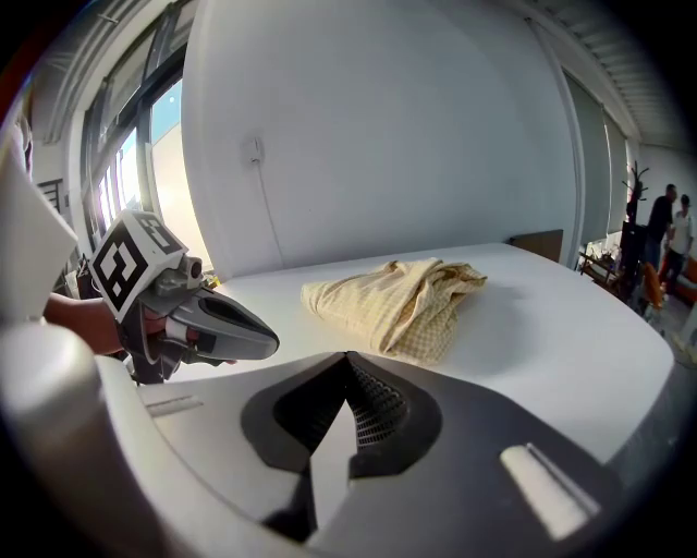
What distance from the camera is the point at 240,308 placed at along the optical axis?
171mm

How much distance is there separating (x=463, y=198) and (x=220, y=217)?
1045 mm

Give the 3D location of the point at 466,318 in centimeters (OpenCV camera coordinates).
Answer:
(16.8, 6.3, 20.0)

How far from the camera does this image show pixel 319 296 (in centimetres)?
24.2

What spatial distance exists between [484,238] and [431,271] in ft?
2.131

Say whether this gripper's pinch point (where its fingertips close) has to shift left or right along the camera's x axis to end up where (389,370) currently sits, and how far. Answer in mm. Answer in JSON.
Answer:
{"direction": "right", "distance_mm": 30}

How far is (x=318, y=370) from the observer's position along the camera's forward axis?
0.271 feet

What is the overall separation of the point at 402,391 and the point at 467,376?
5.07 inches

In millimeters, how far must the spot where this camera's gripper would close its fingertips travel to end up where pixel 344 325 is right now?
82

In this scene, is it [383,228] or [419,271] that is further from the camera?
[383,228]

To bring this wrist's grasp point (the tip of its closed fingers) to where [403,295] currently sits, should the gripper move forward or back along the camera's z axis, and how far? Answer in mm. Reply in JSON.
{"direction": "forward", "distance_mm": 60}

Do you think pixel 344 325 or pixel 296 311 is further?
pixel 296 311

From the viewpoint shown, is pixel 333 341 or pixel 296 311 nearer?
pixel 333 341

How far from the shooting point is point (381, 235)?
60.9 centimetres

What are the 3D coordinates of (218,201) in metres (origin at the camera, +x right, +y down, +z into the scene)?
(-0.578, -0.326, 0.582)

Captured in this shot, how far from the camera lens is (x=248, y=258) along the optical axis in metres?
0.682

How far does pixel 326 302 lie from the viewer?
22.5 centimetres

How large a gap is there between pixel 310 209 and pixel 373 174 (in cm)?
26.2

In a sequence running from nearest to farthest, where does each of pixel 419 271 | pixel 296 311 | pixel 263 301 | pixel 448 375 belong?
pixel 448 375 < pixel 419 271 < pixel 296 311 < pixel 263 301

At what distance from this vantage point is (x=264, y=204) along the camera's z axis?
59.5cm

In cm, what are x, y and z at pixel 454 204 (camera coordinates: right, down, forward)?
(42.4, -28.0, 56.1)

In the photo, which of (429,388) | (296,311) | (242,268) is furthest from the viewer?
(242,268)

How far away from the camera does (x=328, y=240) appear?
62.8cm

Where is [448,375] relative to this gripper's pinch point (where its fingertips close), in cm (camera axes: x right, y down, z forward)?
(10.9, 5.1, 3.2)

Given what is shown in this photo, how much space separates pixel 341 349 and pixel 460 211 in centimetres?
68.7

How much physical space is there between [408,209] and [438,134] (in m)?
0.328

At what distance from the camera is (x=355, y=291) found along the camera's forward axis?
20.9cm
